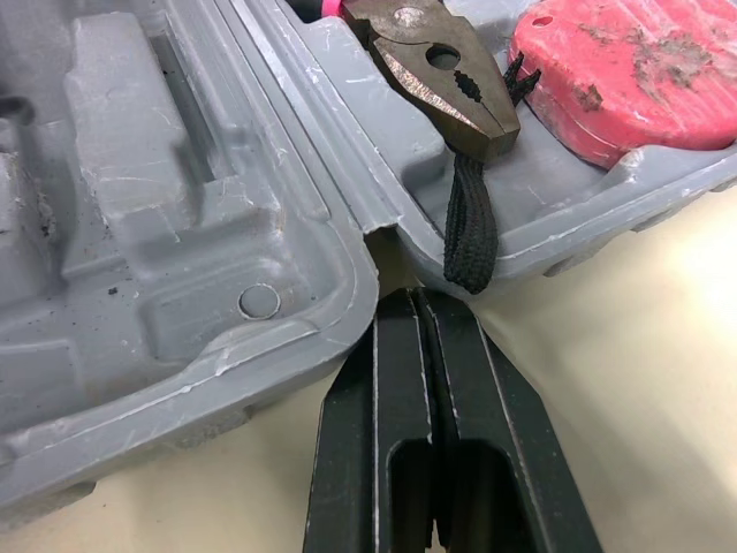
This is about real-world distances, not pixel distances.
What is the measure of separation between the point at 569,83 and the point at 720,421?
86 mm

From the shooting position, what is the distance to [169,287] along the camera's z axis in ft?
0.298

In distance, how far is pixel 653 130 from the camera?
10.4 cm

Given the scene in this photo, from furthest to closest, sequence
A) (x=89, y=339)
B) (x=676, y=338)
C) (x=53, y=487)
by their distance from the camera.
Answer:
(x=676, y=338) → (x=89, y=339) → (x=53, y=487)

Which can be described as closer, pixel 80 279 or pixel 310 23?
pixel 80 279

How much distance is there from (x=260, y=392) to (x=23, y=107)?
0.093 meters

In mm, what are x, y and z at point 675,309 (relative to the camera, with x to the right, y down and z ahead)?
(72, 7, 107)

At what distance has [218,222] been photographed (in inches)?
3.58

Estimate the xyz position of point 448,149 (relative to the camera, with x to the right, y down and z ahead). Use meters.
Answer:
(0.018, -0.031, 0.110)

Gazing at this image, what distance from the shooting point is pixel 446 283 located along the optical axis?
3.32 inches

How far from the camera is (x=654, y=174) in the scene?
0.100 metres

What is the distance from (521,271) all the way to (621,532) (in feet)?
0.186

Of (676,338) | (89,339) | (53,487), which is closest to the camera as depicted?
(53,487)

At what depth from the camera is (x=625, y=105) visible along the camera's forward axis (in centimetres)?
10.7

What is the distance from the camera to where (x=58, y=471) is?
61 mm

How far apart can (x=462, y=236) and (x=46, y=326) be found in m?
0.080

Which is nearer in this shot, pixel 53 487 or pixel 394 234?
pixel 53 487

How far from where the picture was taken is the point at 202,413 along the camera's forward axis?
0.218ft

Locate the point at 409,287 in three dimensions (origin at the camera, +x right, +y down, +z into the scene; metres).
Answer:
(0.007, 0.002, 0.093)

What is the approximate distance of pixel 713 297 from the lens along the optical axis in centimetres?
11.0

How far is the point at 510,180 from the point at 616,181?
24 mm

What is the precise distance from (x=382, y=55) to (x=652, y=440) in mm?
110
